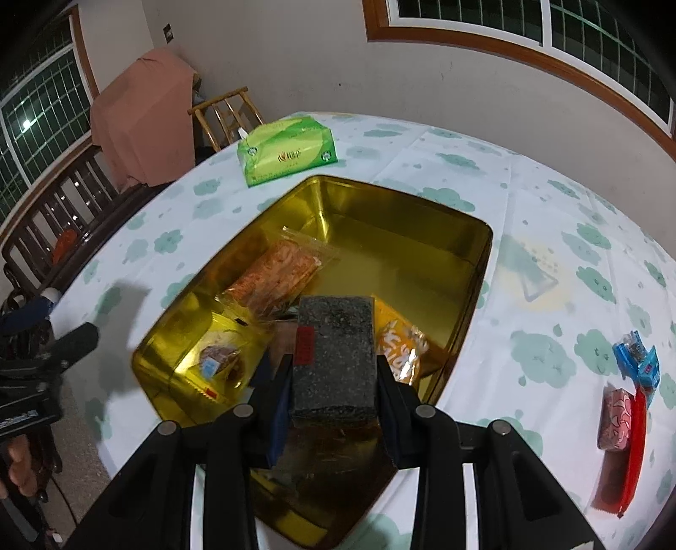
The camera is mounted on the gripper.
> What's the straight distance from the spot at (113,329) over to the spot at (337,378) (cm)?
I'd say 28.3 cm.
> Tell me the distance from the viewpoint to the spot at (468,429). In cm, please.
Somewhere near 6.8 cm.
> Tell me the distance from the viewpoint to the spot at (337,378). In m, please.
0.099 m from the camera.
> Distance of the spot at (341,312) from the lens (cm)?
That's 11.7 cm.
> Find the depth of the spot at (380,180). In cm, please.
30.2 cm or so.
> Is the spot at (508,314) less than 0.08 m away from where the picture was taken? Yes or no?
No
